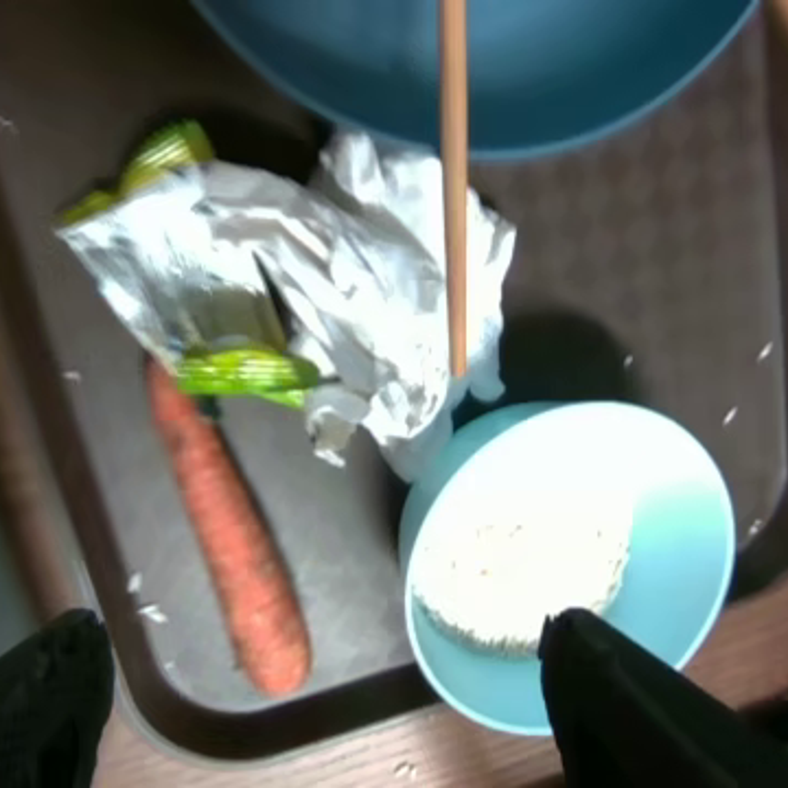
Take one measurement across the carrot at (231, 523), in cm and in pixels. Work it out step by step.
Physical span ≈ 2.1 cm
Edges: (197, 536), (257, 515)
Span in pixels = √((257 − 197)² + (536 − 515)²) = 64 px
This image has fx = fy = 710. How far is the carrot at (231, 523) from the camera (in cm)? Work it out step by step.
Depth = focal length × physical span / span in pixels = 710 × 2.1 / 64 = 23.3 cm
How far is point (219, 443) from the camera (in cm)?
23.9
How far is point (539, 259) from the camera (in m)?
0.26
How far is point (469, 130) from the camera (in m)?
0.21
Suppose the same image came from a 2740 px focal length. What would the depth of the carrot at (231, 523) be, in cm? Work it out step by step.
Depth = focal length × physical span / span in pixels = 2740 × 2.1 / 64 = 89.9 cm
